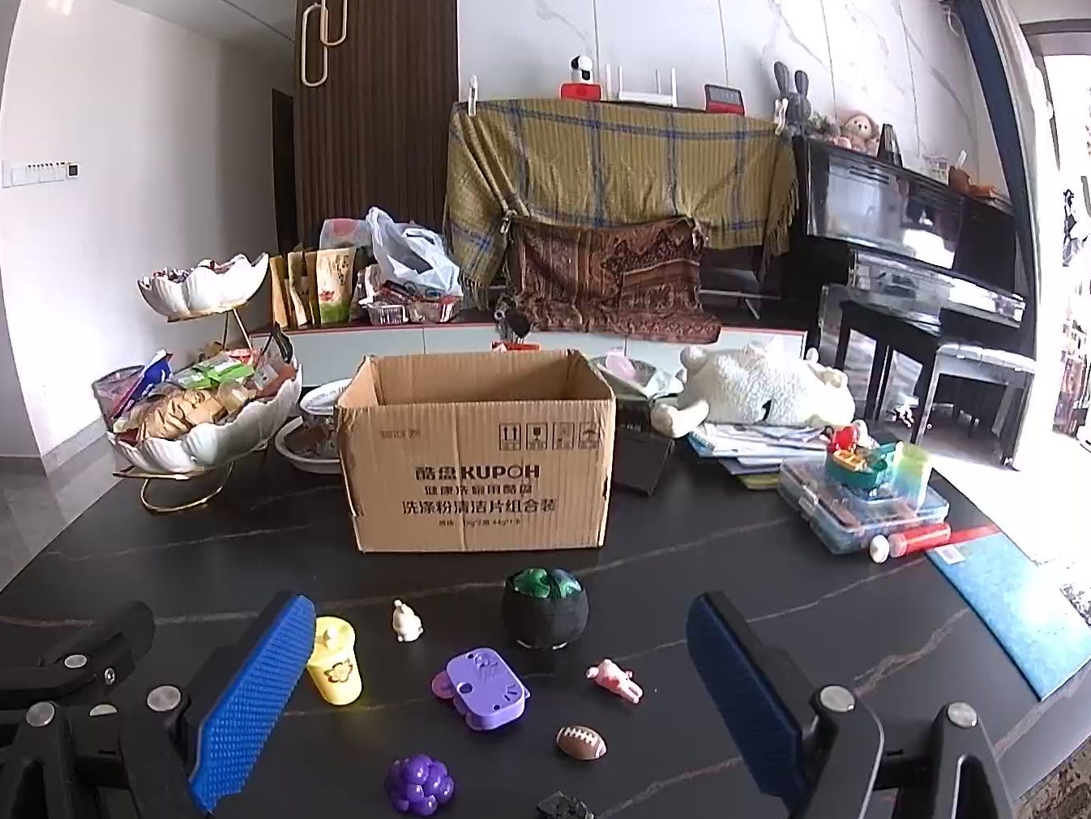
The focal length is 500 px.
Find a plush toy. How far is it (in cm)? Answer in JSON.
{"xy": [759, 389], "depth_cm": 59.4}
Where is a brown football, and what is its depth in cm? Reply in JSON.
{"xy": [583, 742], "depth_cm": 25.9}
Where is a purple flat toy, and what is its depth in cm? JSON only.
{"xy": [485, 689], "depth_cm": 29.1}
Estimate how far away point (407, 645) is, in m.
0.36
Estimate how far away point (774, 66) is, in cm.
131.2
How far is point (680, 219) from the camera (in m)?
1.51
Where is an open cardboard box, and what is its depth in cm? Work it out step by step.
Pixel: (480, 462)
Edges: (341, 457), (612, 447)
Apparent size = sqrt((612 - 341)^2 + (457 - 447)^2) = 271 px
Physical size: about 23.0 cm
Depth = focal length * physical size / apparent size = 500 * 23.0 / 271 = 42.4 cm
